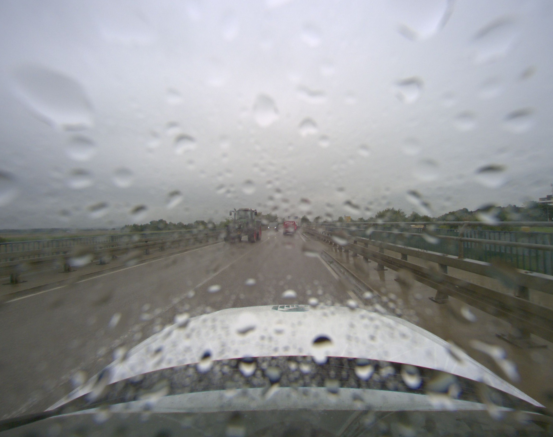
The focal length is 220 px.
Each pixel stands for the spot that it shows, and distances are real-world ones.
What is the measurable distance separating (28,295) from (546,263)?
35.9ft

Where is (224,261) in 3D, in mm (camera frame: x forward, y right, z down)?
(8826, -2017, 1686)

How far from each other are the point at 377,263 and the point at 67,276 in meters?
9.09

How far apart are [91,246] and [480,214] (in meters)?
65.4

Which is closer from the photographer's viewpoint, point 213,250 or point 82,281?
point 82,281

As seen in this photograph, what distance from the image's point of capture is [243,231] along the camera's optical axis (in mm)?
19007

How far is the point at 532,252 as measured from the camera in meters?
4.57

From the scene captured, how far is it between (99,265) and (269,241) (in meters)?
11.8

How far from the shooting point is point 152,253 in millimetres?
11502

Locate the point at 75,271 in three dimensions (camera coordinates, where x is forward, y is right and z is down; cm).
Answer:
(732, -634, 166)

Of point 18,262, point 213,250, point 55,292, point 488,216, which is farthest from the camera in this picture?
point 488,216

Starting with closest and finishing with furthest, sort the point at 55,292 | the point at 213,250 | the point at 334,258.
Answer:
the point at 55,292 < the point at 334,258 < the point at 213,250

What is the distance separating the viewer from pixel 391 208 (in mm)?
67514

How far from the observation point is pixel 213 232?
2112cm

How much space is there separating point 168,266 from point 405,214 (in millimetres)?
73583

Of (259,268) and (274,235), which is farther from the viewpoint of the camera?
(274,235)

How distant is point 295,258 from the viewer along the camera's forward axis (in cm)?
946

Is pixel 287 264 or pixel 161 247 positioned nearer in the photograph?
pixel 287 264

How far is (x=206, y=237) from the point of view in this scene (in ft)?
61.0

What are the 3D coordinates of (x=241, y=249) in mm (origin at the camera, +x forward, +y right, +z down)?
(13056, -2024, 1780)

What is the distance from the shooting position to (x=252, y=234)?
61.9 ft

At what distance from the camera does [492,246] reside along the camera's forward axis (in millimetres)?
5484

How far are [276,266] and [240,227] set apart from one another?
11.9m
